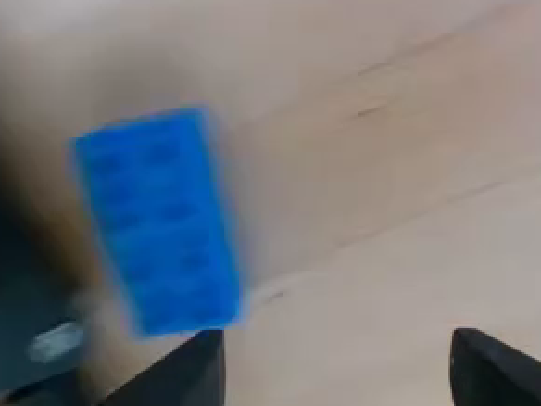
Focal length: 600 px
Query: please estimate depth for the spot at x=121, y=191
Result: 17.8cm.
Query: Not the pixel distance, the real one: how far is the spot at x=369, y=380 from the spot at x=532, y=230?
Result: 7.9cm.
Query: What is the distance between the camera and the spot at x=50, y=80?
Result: 18.7cm.
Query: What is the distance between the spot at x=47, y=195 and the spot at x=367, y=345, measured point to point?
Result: 12.2cm.
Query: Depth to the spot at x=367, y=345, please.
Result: 21.2cm.
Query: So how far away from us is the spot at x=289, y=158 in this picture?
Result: 18.9cm.
